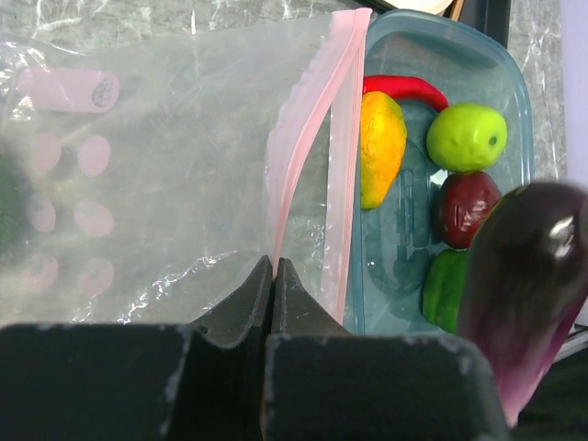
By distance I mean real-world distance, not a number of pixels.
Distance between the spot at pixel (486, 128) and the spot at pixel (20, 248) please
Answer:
The spot at pixel (20, 248) lies at a distance from the spot at pixel (486, 128) of about 422 millimetres.
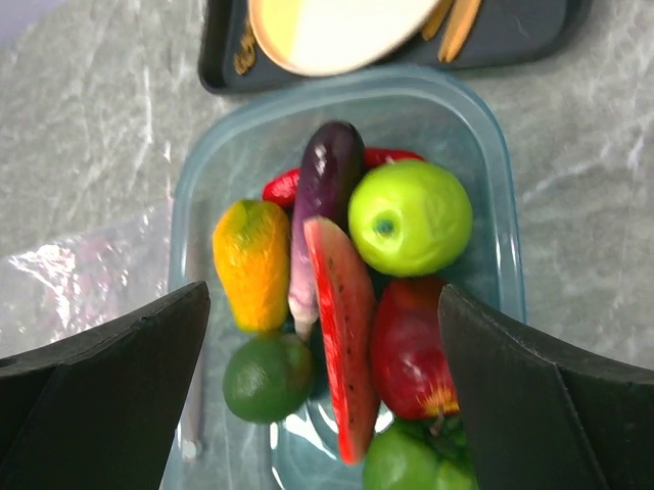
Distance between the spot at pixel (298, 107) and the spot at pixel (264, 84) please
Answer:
The spot at pixel (264, 84) lies at a distance from the spot at pixel (298, 107) of about 120 millimetres.
